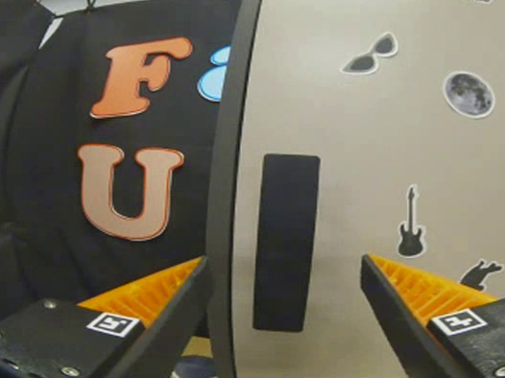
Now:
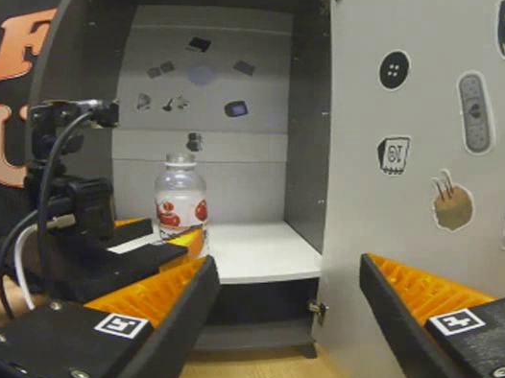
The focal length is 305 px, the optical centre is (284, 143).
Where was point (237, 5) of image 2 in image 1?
hidden
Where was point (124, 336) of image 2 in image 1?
on the gripper
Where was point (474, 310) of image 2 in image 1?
on the gripper
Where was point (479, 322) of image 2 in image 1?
on the gripper
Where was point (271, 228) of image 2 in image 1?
hidden
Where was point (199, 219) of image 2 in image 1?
hidden
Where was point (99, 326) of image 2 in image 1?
on the gripper
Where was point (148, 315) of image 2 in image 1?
on the gripper
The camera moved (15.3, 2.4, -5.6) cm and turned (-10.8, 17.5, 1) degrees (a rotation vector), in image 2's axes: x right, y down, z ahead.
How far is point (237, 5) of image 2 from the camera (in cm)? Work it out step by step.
Match in image 1: hidden, so can't triangulate
Depth: about 62.7 cm
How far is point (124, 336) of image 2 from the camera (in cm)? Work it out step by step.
Match in image 1: it moves with the camera, so can't triangulate
Depth: about 6.3 cm
